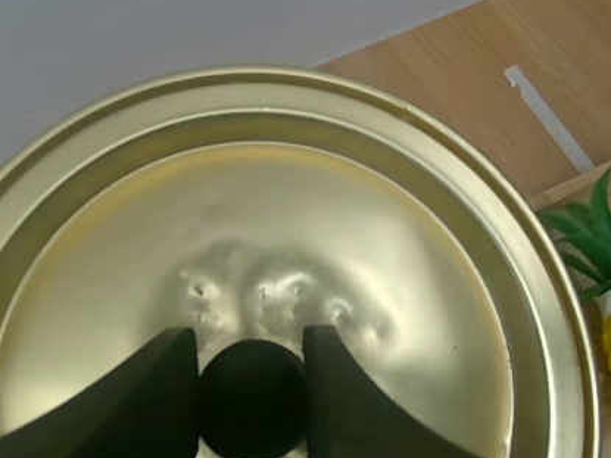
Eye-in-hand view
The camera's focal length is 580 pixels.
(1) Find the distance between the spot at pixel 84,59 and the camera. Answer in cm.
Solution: about 28.3 cm
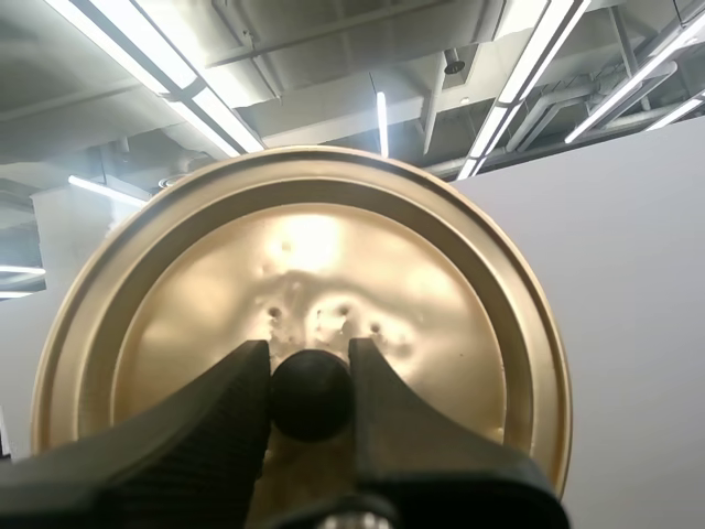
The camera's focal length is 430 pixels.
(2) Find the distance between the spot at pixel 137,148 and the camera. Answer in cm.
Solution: about 322.1 cm
